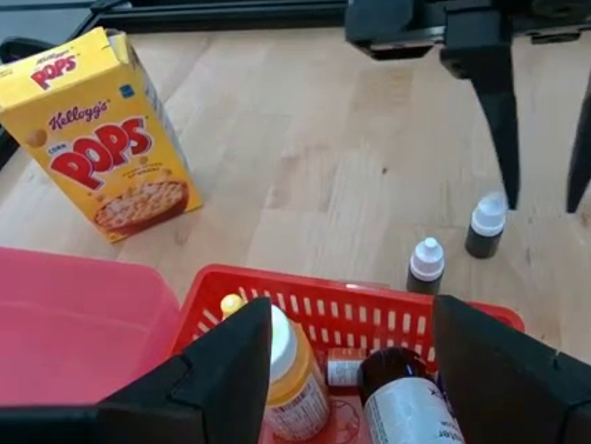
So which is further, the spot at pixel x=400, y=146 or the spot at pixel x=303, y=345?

The spot at pixel x=400, y=146.

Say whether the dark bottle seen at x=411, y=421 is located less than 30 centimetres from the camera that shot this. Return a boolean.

True

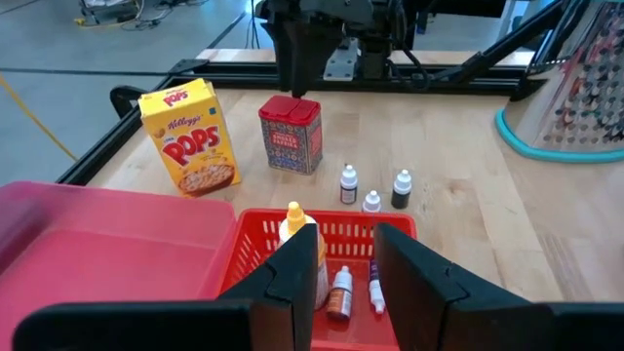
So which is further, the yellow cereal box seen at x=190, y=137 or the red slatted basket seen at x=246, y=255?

The yellow cereal box.

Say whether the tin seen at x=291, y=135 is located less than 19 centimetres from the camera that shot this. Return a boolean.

False

